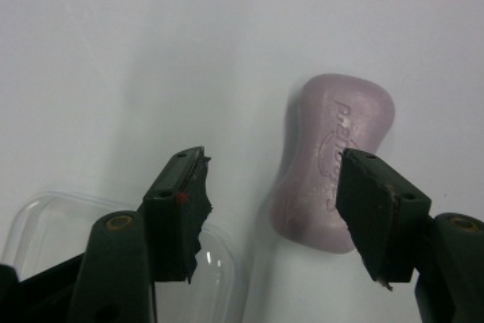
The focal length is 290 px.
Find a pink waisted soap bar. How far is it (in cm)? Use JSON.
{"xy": [346, 104], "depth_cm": 14.7}
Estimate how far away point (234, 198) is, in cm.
17.5
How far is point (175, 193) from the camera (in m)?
0.07
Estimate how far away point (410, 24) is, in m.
0.18
